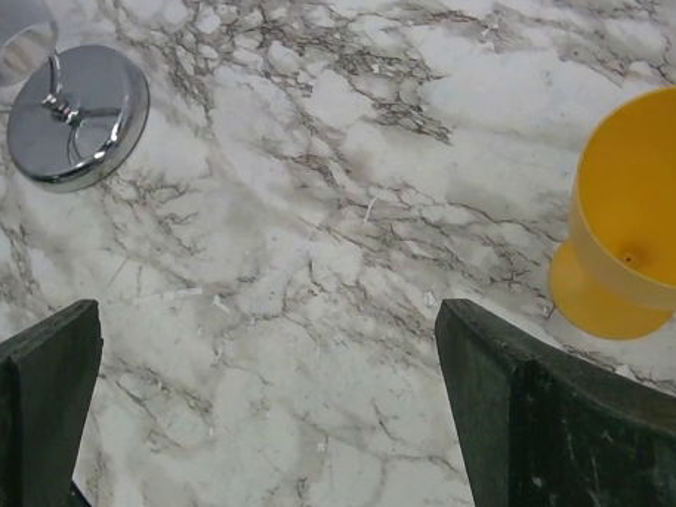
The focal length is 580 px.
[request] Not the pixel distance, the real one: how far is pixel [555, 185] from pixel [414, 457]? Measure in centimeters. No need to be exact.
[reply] 20 centimeters.
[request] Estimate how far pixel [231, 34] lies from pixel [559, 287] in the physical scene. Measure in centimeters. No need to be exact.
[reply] 35 centimeters.
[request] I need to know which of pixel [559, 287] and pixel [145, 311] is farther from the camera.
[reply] Pixel [145, 311].
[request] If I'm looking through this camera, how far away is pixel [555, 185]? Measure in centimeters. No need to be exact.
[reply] 40 centimeters.
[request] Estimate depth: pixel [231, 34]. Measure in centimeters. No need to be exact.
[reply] 51 centimeters.
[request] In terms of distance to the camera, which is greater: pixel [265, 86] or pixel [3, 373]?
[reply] Pixel [265, 86].
